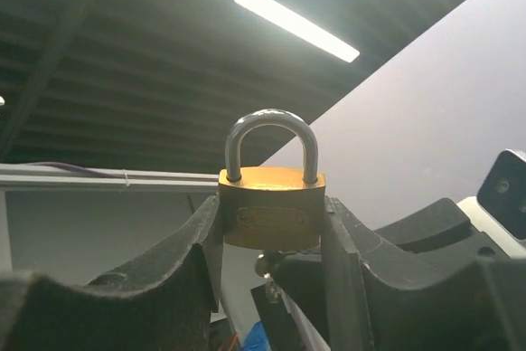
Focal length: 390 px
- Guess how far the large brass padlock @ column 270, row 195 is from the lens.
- 13.3 centimetres
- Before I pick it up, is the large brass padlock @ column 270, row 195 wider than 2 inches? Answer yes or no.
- no
